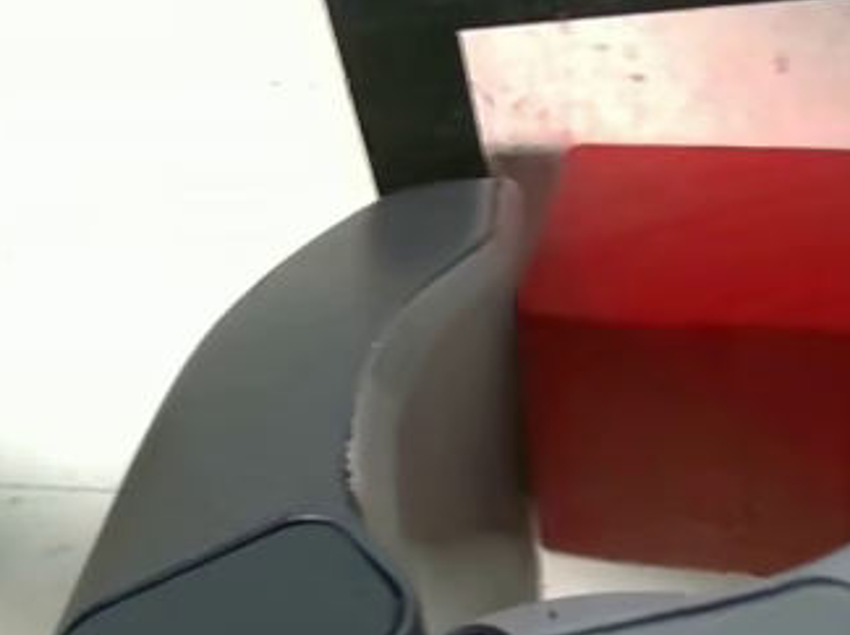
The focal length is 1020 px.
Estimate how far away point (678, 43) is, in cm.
13.3
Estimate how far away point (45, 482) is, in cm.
21.6
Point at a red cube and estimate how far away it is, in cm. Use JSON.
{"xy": [702, 299], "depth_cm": 11.2}
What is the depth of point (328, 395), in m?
0.084
